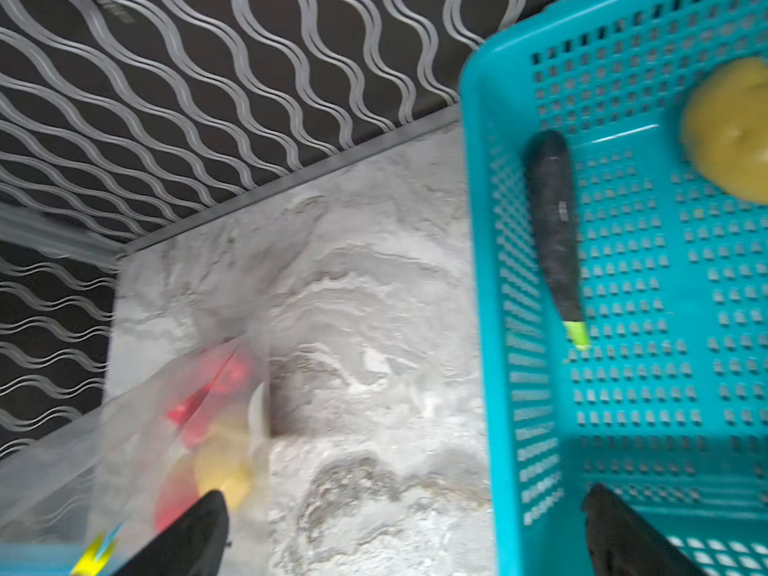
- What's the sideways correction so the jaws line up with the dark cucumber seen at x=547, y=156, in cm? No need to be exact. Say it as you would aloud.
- Eleven centimetres right
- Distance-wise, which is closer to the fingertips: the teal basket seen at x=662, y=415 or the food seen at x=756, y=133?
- The teal basket
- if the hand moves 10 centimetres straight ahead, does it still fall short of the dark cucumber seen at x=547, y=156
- Yes
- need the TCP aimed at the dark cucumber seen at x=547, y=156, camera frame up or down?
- Up
